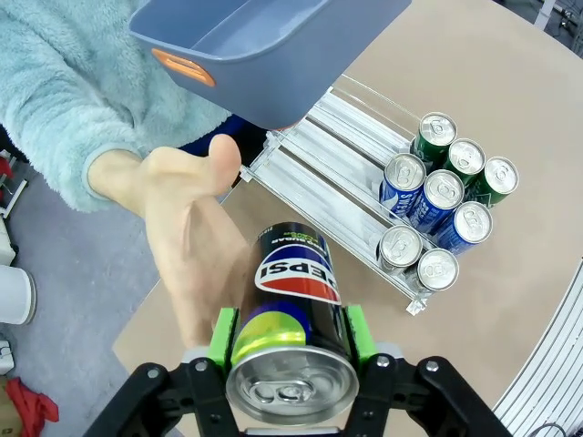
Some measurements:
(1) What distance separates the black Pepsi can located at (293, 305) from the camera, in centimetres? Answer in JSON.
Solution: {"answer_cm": 11.5}
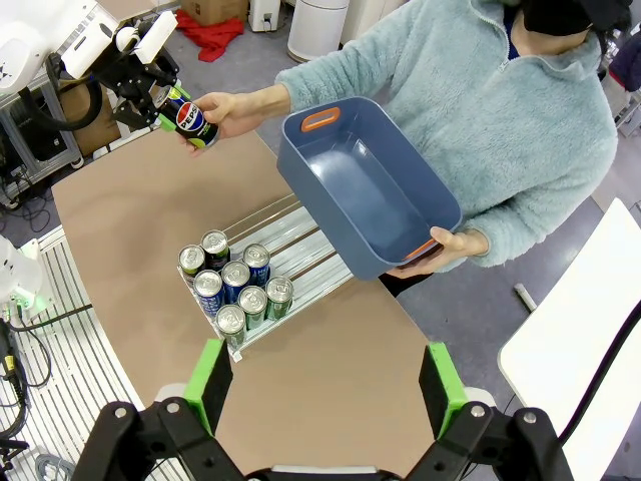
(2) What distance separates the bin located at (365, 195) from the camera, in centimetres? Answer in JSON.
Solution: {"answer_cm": 64.9}
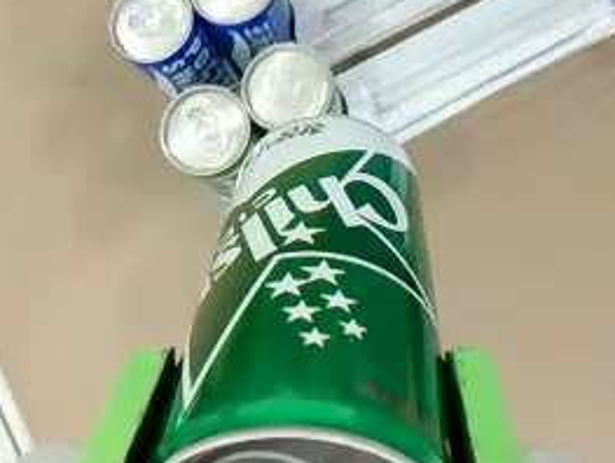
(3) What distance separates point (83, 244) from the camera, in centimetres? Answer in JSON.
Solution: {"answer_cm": 61.8}
